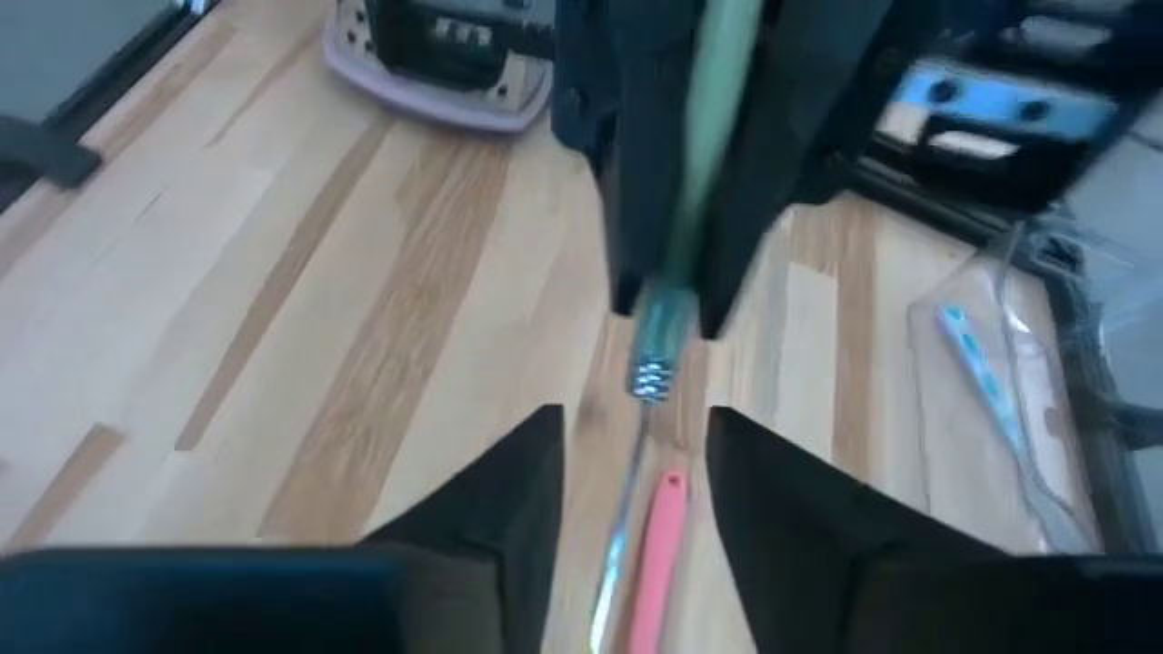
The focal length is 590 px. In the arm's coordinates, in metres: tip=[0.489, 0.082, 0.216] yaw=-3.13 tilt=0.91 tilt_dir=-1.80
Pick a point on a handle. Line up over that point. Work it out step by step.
Handle: pixel (667, 509)
Going straight down, the gripper lands at: (472, 581)
Gap right in the picture ≈ 0.105 m
Gap up in the picture ≈ 0.042 m
Picture right, in the arm's axes = (cos(yaw), sin(yaw)) = (cos(-3.13), sin(-3.13)) = (-1.000, -0.012)
Picture up, in the arm's axes = (-sin(yaw), cos(yaw)) = (0.012, -1.000)
Move = gap right × picture right + gap up × picture up = 0.105 × (-1.000, -0.012) + 0.042 × (0.012, -1.000) = (-0.104, -0.043) m
Target = tip + move = (0.489, 0.082) + (-0.104, -0.043) = (0.385, 0.039) m
Distance to move = √((-0.104)² + (-0.043)²) = 0.113 m
Lined up to begin with (within 0.02 m)? 0.113 ≥ 0.02, so no
